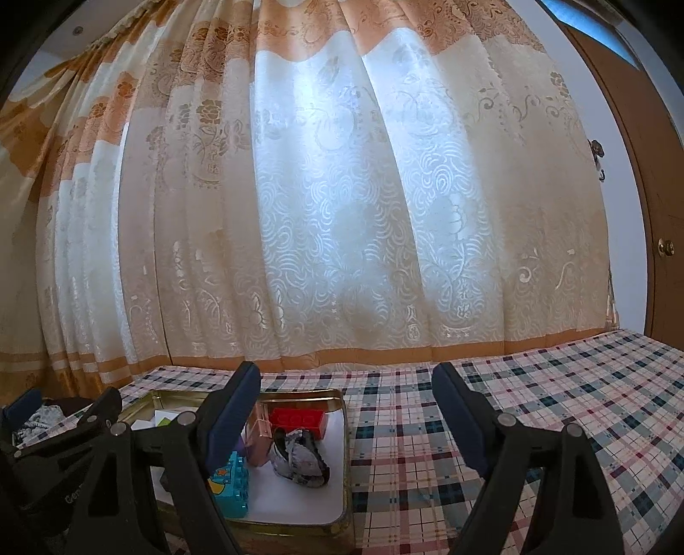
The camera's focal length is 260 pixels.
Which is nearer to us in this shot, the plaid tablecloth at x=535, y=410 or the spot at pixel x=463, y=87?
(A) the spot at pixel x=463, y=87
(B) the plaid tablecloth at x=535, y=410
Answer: B
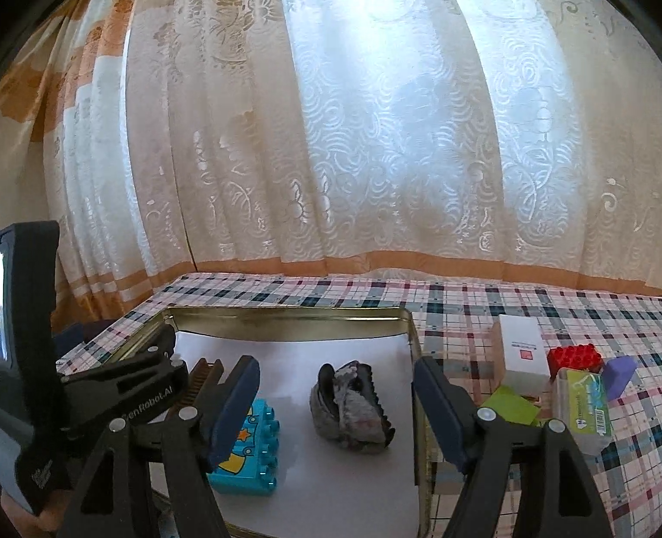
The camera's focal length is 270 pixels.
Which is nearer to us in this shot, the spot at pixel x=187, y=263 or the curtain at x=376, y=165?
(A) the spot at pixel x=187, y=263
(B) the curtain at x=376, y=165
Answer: B
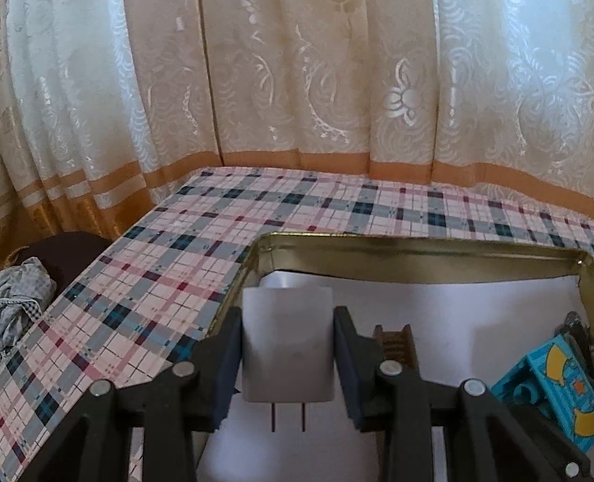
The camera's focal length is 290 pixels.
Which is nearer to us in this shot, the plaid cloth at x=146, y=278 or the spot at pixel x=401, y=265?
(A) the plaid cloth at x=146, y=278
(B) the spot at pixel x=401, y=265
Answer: B
